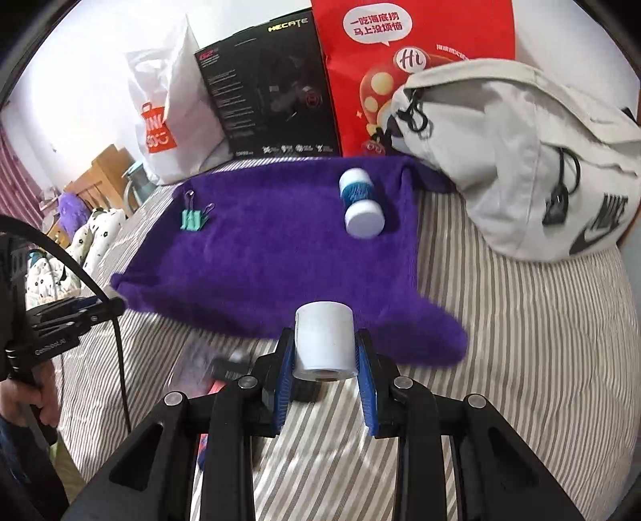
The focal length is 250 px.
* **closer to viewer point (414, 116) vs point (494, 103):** point (494, 103)
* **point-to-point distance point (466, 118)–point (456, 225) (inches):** 5
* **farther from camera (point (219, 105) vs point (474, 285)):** point (219, 105)
